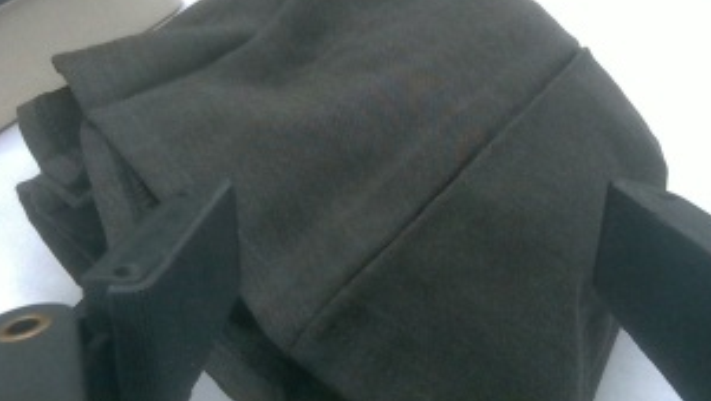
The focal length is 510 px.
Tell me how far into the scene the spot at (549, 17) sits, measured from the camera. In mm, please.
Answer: 204mm
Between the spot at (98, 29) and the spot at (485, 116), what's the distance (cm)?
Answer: 33.7cm
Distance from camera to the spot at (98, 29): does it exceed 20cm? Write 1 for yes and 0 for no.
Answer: 1
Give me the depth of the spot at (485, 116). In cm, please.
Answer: 16.7cm
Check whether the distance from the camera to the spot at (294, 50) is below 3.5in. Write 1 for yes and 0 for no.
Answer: 0
